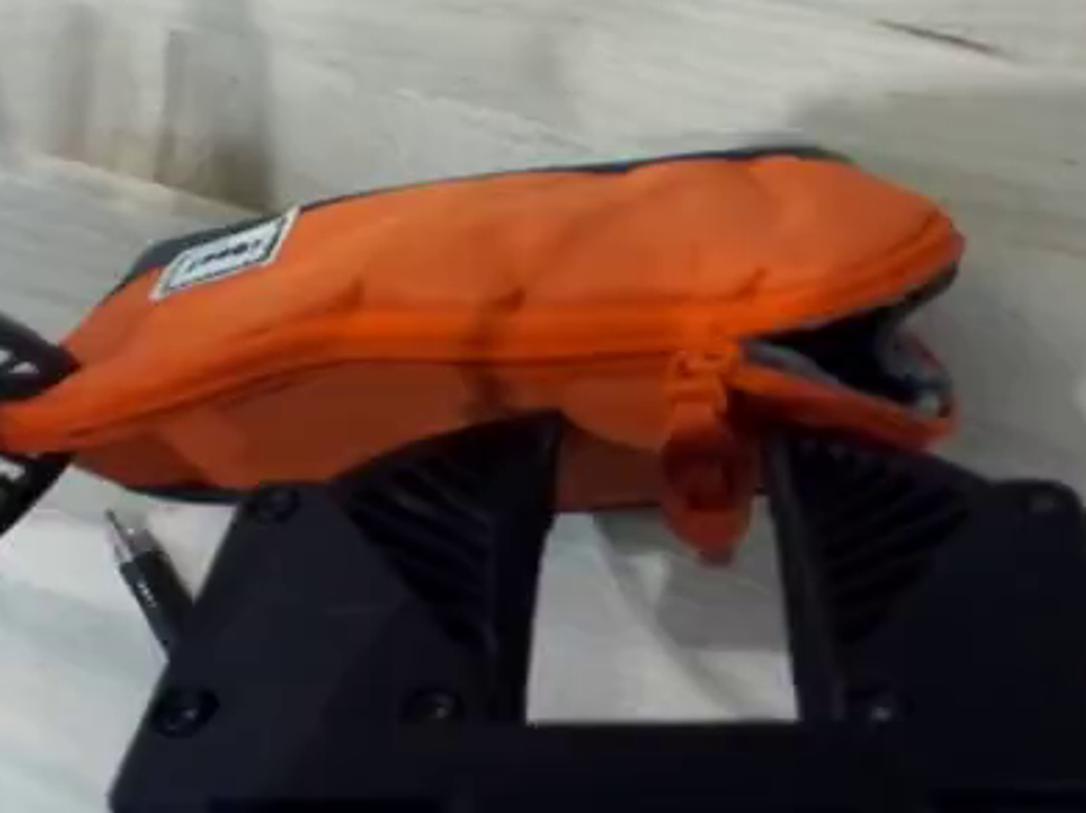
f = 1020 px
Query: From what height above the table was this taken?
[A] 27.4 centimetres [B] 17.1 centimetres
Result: [A] 27.4 centimetres
